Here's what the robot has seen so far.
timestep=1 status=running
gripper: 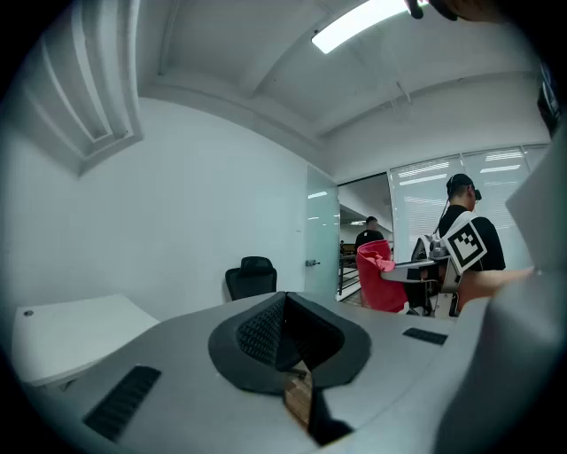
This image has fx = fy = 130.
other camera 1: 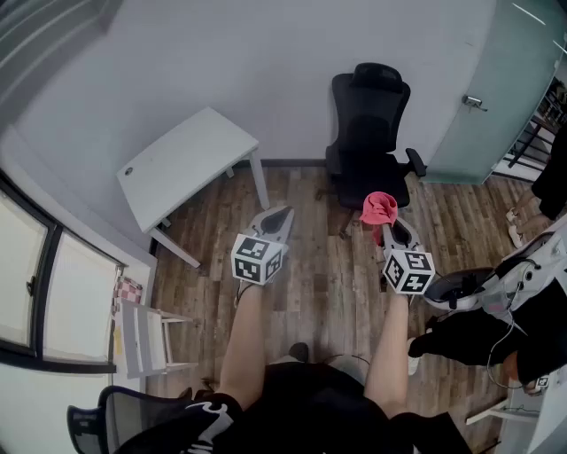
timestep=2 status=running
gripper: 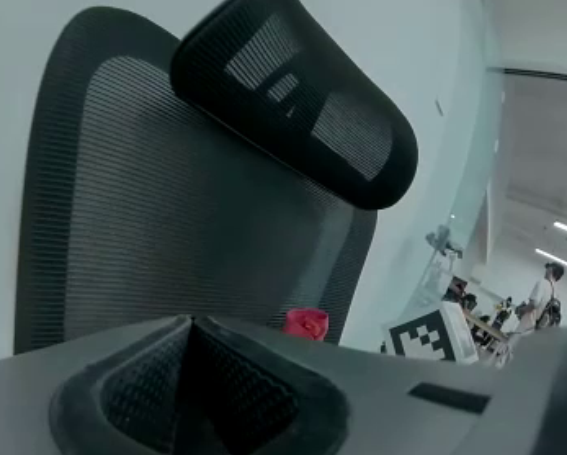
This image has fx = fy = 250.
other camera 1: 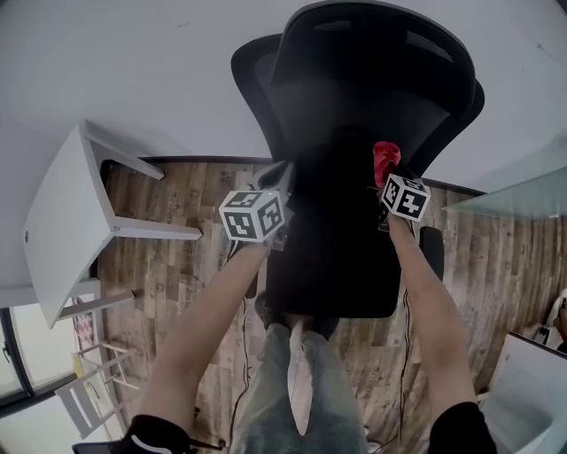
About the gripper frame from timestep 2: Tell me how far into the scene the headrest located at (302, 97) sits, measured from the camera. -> Relative to the camera, the headrest located at (302, 97) sits at a depth of 0.25 meters.
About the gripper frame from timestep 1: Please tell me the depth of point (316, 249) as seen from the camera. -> The z-distance from the camera to point (316, 249) is 1.89 meters.
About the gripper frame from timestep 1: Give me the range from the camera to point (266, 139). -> The distance between the lens and point (266, 139) is 1.54 meters.
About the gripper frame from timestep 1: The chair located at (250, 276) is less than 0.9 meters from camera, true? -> Nope.
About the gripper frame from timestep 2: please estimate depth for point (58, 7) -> From the lens, point (58, 7) is about 0.13 meters away.
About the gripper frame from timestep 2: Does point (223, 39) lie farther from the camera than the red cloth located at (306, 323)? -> Nope.
